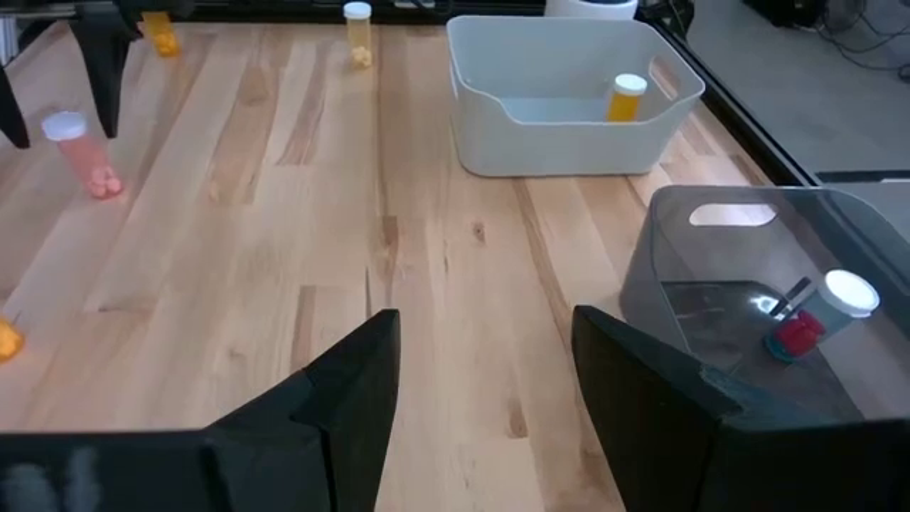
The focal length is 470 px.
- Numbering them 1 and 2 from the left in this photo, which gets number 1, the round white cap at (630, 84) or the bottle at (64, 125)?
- The bottle
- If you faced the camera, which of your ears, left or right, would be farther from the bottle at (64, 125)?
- Left
